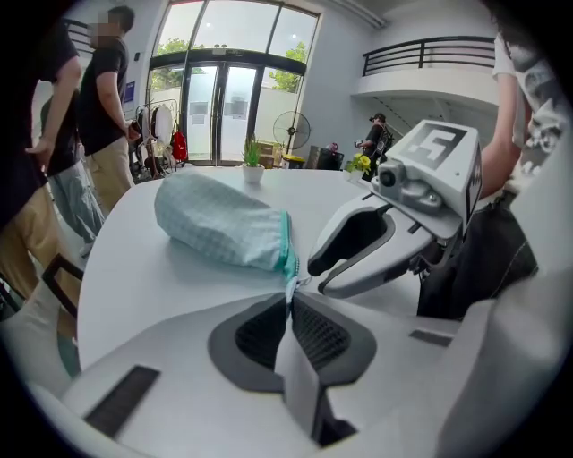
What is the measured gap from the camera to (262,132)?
2.671m

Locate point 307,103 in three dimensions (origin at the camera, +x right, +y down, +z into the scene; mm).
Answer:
(436, -2629, 2235)

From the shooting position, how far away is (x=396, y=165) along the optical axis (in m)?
0.094

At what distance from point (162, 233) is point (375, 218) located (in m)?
0.282

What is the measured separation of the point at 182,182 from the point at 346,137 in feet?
12.716

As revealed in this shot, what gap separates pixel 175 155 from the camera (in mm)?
2063

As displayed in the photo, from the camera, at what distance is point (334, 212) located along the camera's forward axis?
323mm

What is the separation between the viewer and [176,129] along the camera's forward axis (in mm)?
1918

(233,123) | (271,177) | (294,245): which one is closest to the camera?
(294,245)

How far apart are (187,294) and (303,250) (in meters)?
0.157

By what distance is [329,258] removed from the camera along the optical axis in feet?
0.439

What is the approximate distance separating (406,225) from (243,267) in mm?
171

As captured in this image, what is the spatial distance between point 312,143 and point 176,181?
3.336 m

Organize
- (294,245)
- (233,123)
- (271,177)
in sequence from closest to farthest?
(294,245), (271,177), (233,123)

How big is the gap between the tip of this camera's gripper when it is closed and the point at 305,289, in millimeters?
44

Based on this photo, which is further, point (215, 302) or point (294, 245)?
point (294, 245)

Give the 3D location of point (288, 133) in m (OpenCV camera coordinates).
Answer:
(0.038, -1.990, 2.525)

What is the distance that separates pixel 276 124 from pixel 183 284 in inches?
129.49

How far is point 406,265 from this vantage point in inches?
3.06

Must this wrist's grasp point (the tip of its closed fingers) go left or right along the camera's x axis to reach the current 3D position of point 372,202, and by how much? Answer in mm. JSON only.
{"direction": "right", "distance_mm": 82}

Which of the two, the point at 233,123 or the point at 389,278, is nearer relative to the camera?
the point at 389,278

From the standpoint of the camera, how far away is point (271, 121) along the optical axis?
2558 mm

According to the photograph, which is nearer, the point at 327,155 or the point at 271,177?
the point at 271,177

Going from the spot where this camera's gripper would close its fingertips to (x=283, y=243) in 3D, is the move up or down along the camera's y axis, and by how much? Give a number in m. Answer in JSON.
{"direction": "up", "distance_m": 0.032}

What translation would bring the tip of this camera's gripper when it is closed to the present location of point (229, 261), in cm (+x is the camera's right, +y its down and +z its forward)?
(-7.3, -1.4, 3.5)

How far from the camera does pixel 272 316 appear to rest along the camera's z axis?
0.081 metres

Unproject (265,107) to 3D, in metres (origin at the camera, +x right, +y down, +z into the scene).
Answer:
(-0.469, -2.616, 2.351)
